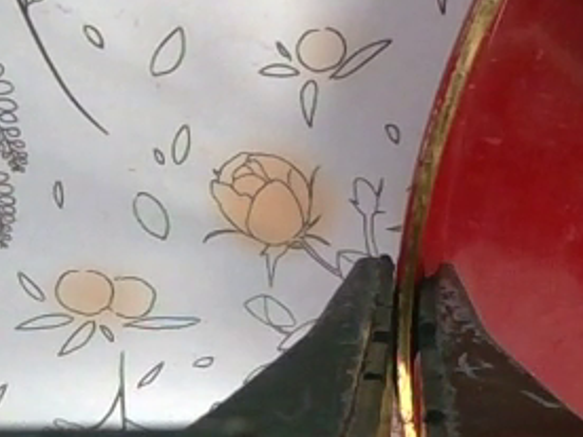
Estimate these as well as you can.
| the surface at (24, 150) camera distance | 15 centimetres |
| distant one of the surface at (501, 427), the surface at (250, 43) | the surface at (250, 43) |
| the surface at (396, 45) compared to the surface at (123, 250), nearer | the surface at (396, 45) |
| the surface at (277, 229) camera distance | 16 centimetres |
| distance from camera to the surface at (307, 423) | 8 centimetres |
